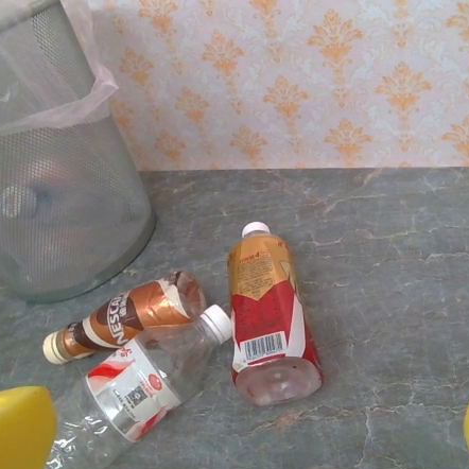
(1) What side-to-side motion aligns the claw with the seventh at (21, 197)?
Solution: Left: 233mm.
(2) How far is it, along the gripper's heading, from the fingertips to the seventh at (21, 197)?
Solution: About 317mm.
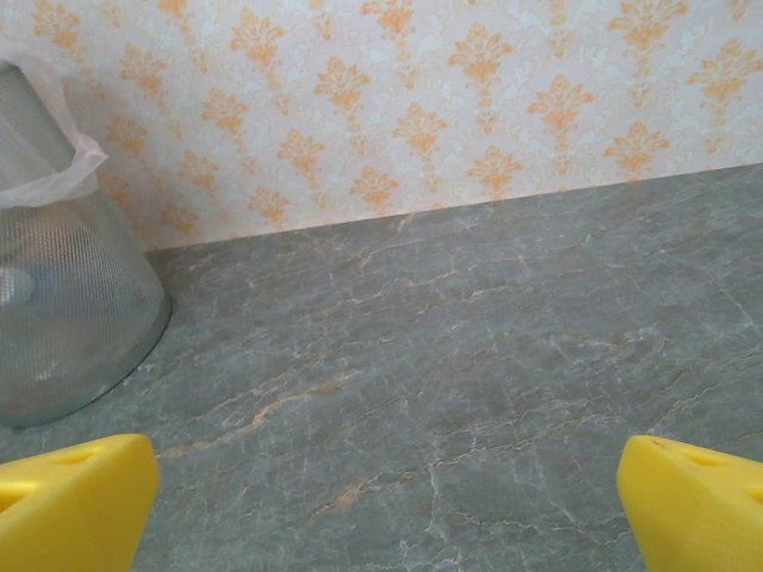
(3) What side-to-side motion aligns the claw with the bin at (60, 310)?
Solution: Left: 291mm.
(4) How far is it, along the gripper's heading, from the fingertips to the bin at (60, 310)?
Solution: About 290mm.
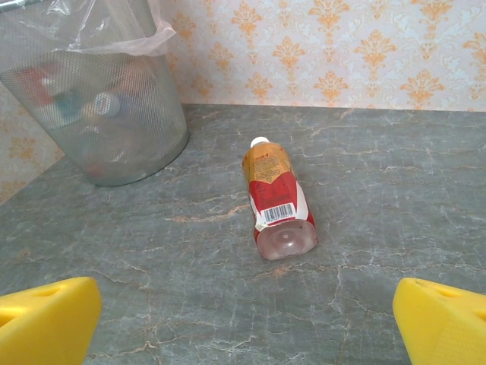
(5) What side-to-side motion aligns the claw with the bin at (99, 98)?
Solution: Left: 200mm.
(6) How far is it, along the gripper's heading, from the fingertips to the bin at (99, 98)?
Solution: About 340mm.
